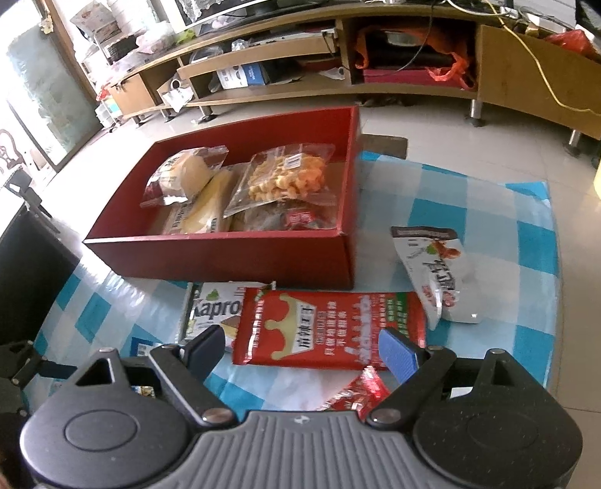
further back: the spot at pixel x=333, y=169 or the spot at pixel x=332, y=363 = the spot at pixel x=333, y=169
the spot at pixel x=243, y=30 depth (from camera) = 0.727 meters
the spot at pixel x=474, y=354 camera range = 0.167 meters
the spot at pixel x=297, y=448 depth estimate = 0.044 meters
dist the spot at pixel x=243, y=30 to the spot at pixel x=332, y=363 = 0.972 meters
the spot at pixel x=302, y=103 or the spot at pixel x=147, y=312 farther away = the spot at pixel x=302, y=103
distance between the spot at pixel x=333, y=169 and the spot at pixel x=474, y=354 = 0.238 meters
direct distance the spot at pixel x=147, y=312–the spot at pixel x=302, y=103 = 0.998 meters
